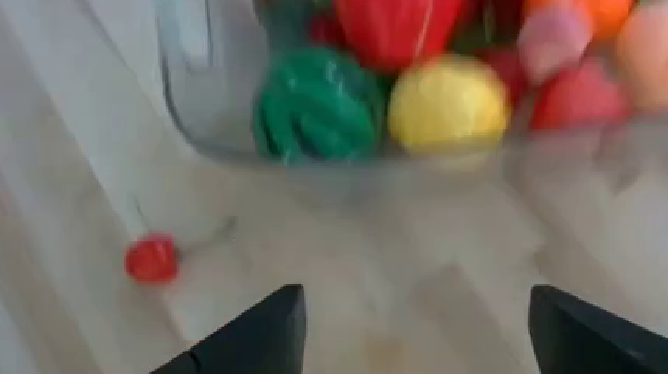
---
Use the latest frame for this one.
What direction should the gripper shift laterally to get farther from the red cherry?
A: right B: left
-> A
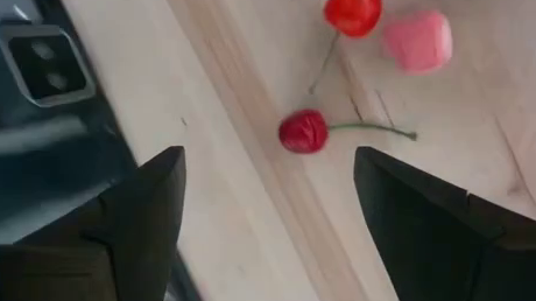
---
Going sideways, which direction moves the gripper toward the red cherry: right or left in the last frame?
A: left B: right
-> B
